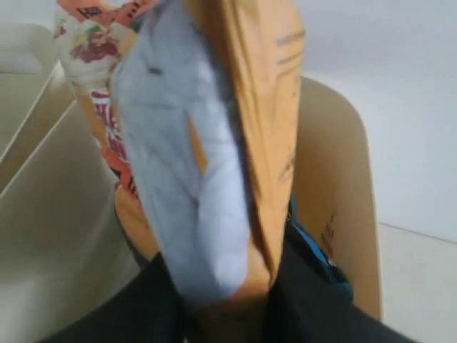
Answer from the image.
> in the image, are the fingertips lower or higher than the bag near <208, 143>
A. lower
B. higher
A
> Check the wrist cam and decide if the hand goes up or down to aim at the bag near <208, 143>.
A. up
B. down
A
